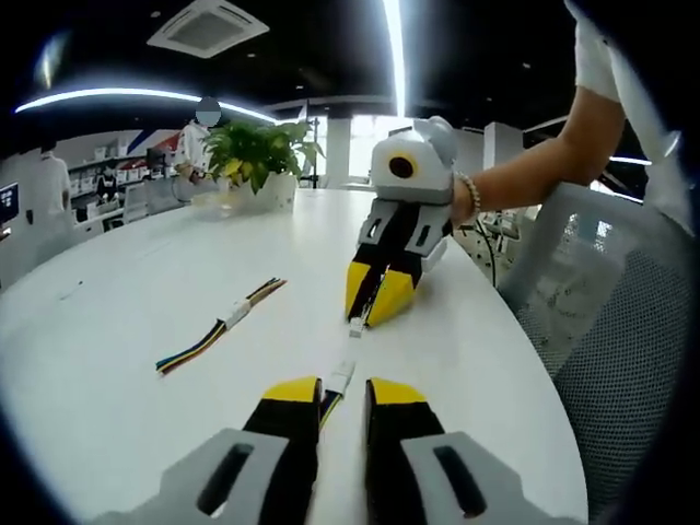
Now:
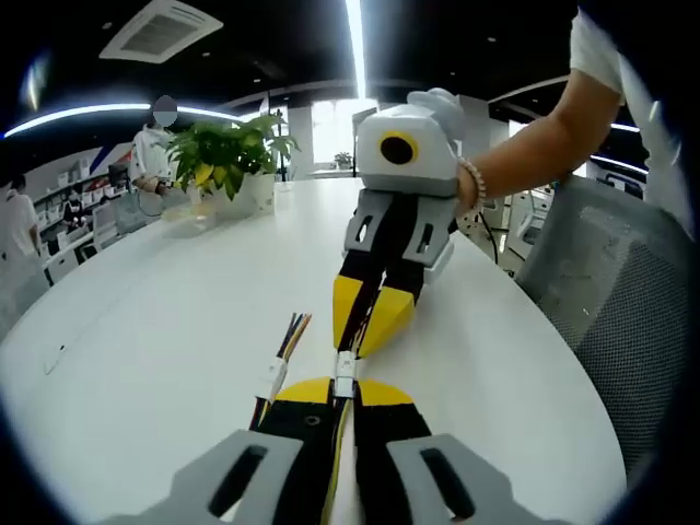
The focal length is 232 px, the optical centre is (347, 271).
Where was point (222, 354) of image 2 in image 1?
[209, 297]
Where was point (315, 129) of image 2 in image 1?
[353, 142]
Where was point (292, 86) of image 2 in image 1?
[333, 97]
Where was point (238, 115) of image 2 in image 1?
[279, 119]
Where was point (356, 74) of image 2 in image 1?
[395, 92]
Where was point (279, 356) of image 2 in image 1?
[249, 300]
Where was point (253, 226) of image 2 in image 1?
[270, 219]
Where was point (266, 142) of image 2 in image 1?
[293, 146]
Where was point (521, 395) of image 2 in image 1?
[458, 378]
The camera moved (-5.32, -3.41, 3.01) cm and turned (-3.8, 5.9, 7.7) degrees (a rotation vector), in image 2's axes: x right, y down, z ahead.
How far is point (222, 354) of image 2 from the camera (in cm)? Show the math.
Match in image 1: (209, 297)
Lens distortion: too large to triangulate
Depth by eye ≈ 15.7 cm
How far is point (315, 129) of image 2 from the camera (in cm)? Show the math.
Match in image 1: (353, 142)
Lens distortion: too large to triangulate
Depth by eye ≈ 419.9 cm
